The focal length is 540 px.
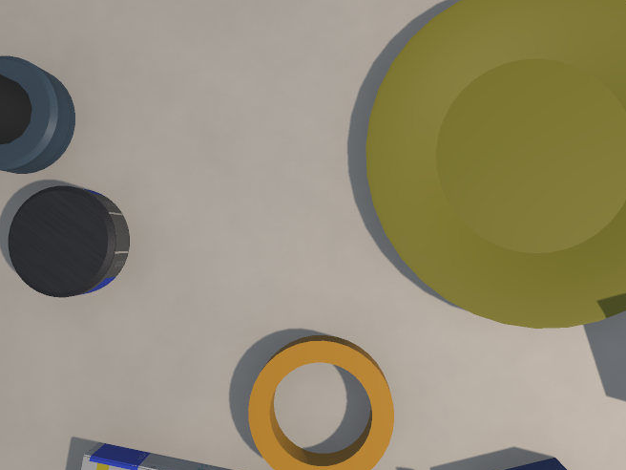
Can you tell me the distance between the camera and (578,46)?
1.343ft

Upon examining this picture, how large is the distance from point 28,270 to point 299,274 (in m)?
0.205

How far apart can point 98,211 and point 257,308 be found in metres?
0.141

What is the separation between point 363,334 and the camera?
1.394 feet

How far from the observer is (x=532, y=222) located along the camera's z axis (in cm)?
41.4

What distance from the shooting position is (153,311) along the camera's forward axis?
1.427 ft

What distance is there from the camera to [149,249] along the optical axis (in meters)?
0.436

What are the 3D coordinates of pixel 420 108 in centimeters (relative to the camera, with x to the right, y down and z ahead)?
(8.2, -9.7, 41.4)

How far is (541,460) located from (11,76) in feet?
1.632

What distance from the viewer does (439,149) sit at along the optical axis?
0.419m

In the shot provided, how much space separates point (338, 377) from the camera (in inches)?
16.76

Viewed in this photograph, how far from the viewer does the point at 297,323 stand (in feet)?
1.404

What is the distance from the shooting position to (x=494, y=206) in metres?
0.416

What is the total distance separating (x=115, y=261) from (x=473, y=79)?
1.015 ft

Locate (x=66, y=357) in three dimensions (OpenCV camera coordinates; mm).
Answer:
(-201, 100, 439)

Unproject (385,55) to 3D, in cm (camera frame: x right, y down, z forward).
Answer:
(5.7, -14.2, 42.6)
